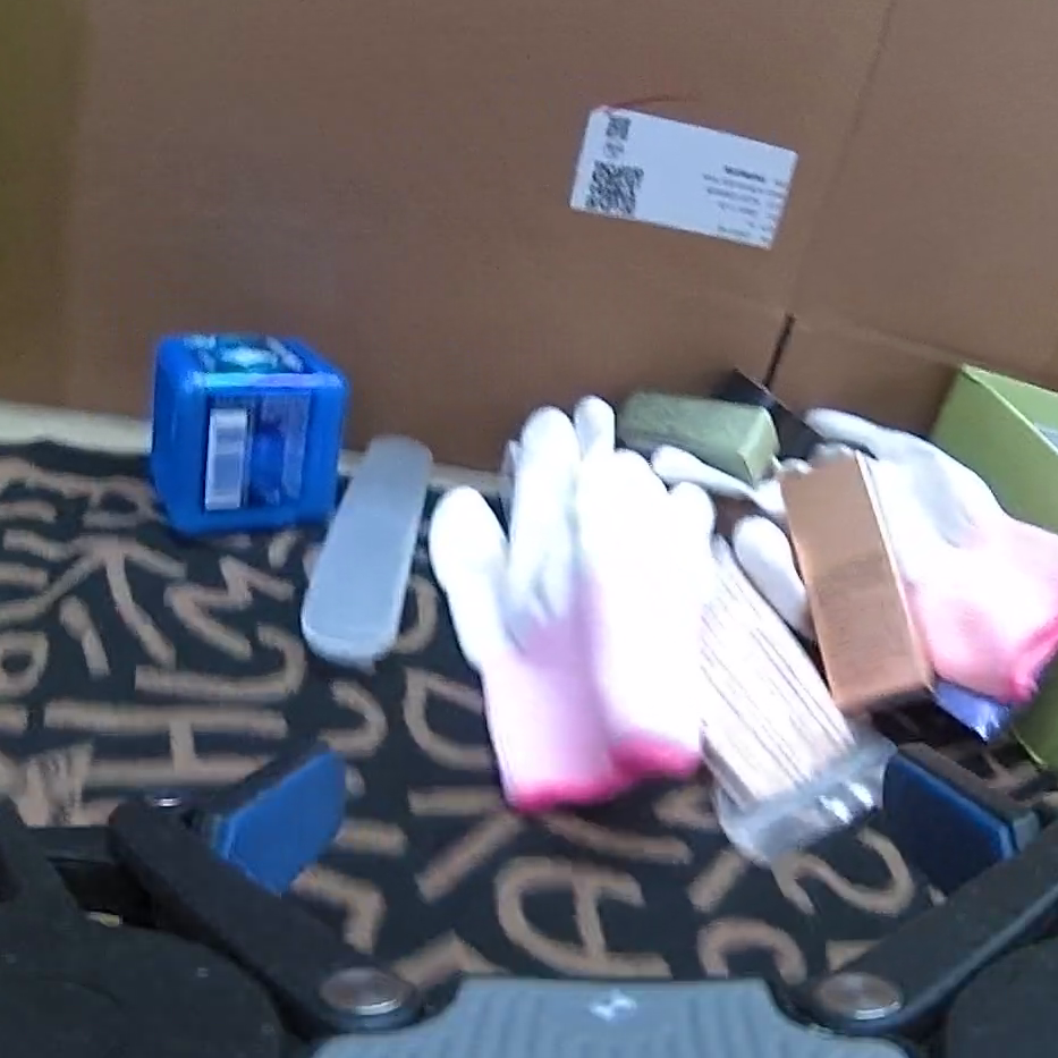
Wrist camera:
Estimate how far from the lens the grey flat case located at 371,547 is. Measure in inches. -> It's roughly 10.5 in from the lens.
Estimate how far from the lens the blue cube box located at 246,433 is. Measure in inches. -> It's roughly 9.7 in from the lens.
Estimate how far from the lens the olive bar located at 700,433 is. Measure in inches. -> It's roughly 12.1 in from the lens.
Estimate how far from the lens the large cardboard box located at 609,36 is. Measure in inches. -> It's roughly 10.2 in from the lens.
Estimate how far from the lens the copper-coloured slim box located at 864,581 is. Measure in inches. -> It's roughly 10.4 in from the lens.
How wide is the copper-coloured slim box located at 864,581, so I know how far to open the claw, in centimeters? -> Probably around 3.1 cm.
